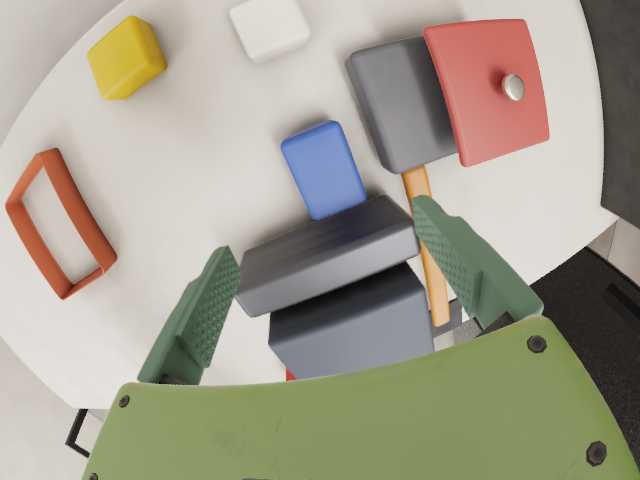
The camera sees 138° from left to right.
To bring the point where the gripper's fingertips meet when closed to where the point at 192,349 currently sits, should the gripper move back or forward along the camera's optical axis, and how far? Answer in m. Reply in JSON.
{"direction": "back", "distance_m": 0.055}

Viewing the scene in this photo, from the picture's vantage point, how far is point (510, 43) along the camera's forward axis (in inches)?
6.72

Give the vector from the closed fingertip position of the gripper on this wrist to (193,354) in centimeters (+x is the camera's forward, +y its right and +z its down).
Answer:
(-5.4, -5.2, 4.7)

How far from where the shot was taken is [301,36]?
0.21 meters

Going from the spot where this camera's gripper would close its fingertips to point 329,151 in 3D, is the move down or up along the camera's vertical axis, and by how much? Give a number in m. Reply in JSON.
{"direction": "up", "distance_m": 0.092}

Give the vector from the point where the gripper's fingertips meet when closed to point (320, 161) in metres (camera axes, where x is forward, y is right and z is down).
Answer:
(0.128, 0.000, -0.082)

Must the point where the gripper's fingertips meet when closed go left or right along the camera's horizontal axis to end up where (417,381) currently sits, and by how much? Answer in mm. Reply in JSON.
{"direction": "right", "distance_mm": 16}

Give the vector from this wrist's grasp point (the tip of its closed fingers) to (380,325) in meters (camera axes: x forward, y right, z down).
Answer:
(0.135, 0.067, 0.096)

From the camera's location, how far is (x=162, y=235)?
0.34 m

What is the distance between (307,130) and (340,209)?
96mm

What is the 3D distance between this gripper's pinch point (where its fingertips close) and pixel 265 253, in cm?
19.4

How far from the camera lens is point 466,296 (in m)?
0.08

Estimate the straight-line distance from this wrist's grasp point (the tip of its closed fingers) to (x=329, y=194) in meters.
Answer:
0.15

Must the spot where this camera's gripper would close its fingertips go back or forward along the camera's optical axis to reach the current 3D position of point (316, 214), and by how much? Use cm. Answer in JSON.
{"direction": "forward", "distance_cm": 15.5}

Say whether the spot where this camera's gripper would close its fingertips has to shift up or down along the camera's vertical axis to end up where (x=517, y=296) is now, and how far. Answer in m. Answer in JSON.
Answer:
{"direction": "down", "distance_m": 0.016}

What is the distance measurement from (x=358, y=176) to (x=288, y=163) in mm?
78

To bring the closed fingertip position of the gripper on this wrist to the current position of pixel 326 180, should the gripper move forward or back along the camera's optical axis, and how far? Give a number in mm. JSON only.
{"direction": "forward", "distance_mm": 138}

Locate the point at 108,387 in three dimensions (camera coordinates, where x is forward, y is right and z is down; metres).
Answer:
(0.521, -0.621, 0.433)

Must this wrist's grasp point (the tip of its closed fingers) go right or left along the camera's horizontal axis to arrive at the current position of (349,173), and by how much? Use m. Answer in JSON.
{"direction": "right", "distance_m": 0.032}

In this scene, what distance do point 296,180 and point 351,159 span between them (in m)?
0.06
